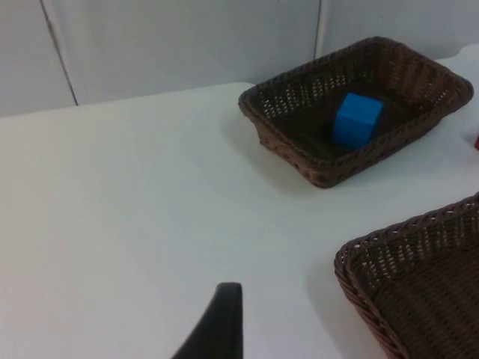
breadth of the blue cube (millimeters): 51
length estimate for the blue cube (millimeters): 72
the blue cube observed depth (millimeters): 591
